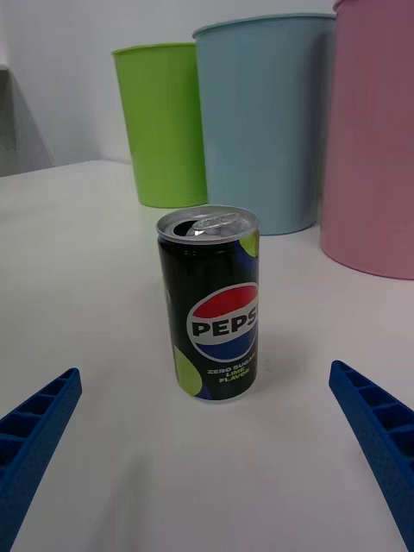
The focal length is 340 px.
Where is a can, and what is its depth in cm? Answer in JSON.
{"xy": [210, 269], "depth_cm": 15.6}
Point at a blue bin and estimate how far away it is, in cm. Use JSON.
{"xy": [265, 102], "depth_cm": 35.1}
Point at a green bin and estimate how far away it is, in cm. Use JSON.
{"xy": [159, 95], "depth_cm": 46.5}
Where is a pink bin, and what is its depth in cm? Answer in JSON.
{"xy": [368, 200], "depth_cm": 29.3}
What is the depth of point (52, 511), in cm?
15.2
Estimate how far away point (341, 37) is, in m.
0.272
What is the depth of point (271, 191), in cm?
39.8
